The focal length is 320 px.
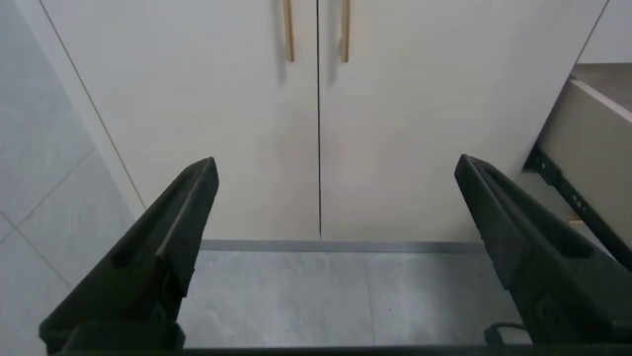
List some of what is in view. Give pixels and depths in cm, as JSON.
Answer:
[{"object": "cabinet doors", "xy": [197, 99], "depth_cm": 48.5}]

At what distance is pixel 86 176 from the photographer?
53.0 centimetres

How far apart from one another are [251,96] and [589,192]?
48.7 centimetres

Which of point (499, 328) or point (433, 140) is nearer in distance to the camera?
point (433, 140)

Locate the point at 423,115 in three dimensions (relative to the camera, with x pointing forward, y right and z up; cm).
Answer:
(49.3, 16.7, 10.4)

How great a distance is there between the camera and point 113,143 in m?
0.544

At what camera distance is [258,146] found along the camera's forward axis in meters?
0.542

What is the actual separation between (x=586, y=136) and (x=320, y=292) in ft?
1.829

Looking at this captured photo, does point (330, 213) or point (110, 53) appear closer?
point (110, 53)

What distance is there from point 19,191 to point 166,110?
0.216 meters

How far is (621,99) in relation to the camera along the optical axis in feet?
1.728

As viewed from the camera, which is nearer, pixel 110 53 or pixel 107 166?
pixel 110 53

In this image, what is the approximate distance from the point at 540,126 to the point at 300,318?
1.867ft

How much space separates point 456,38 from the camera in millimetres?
415

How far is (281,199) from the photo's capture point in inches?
24.58

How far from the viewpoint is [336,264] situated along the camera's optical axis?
0.781 metres

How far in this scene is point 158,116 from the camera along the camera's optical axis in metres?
0.506

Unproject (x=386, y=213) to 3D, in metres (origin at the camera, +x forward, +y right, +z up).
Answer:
(0.643, 0.144, -0.060)
